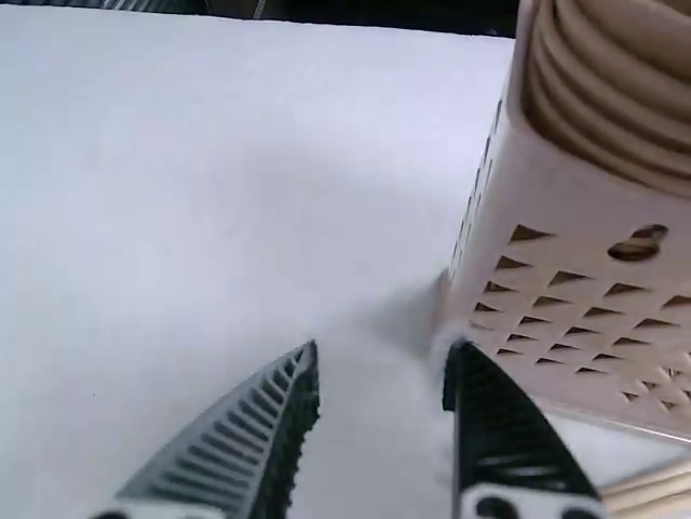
1. From the camera's point of view, which is nearer: the surface at (x=588, y=427) or the surface at (x=421, y=55)? Use a full sentence.
Of the surface at (x=588, y=427) and the surface at (x=421, y=55), the lower depth value goes to the surface at (x=588, y=427).
2. checking depth order, the surface at (x=564, y=90) or the surface at (x=388, y=109) nearer the camera? Use a full sentence.
In the comparison between the surface at (x=564, y=90) and the surface at (x=388, y=109), the closer to the camera is the surface at (x=564, y=90).
3. The surface at (x=167, y=337) nearer to the lens than the surface at (x=435, y=202)?
yes
4. Depth estimate for the surface at (x=279, y=47), please. No need to be exact. Use a full sentence.
The estimated depth of the surface at (x=279, y=47) from the camera is 0.38 meters.
5. How far is the surface at (x=564, y=90) to the surface at (x=167, y=337)? No need to be exact. Use a full sentence.
A straight line from the surface at (x=564, y=90) to the surface at (x=167, y=337) would be 0.22 meters long.
